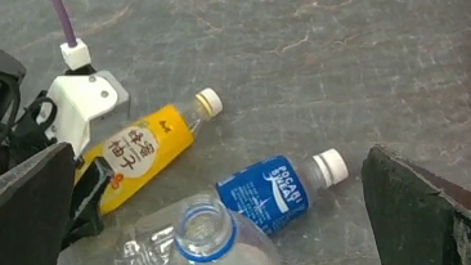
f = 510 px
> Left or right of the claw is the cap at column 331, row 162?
Relative to the gripper, the cap at column 331, row 162 is on the right.
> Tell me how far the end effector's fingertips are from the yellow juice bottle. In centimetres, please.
The separation between the fingertips and the yellow juice bottle measures 35.8 centimetres.
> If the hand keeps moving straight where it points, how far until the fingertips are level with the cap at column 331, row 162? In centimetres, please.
The fingertips would draw even with the cap at column 331, row 162 after a forward move of 15.9 centimetres.
